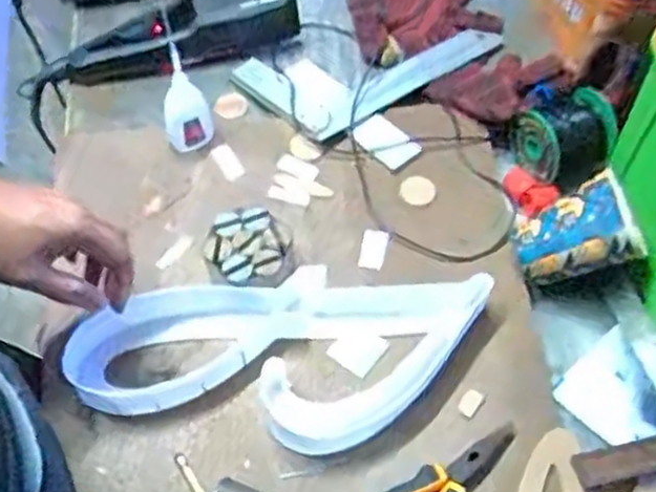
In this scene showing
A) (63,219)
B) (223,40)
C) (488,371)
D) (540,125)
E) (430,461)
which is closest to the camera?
(63,219)

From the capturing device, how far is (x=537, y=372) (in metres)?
0.652

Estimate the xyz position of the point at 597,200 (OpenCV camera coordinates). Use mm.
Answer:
(224, -35, 660)

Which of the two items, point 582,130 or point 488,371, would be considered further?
point 582,130

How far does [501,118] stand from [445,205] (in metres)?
0.108

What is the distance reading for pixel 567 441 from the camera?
0.609 metres

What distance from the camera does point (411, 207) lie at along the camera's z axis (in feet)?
2.375

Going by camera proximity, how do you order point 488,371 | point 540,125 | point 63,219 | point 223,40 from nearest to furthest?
point 63,219, point 488,371, point 540,125, point 223,40

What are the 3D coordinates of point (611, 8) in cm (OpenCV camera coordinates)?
(27.2, -22.4, 79.1)

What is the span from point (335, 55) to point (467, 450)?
0.458m

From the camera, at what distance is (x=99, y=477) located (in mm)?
573

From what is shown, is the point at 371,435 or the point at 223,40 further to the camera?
the point at 223,40

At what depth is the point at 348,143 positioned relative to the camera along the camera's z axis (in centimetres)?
76.0

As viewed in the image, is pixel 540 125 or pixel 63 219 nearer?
pixel 63 219

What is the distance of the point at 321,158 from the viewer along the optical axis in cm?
75.4

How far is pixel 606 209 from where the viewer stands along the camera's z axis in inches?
25.73

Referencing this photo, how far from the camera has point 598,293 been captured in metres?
0.668

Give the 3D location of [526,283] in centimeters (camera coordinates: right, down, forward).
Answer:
(17.2, 3.5, 67.5)

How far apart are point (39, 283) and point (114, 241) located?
0.061 metres

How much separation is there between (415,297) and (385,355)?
5.4 cm

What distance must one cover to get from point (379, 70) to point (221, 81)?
0.165 metres

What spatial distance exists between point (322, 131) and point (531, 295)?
25.5 centimetres

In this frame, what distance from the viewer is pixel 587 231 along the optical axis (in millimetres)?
648
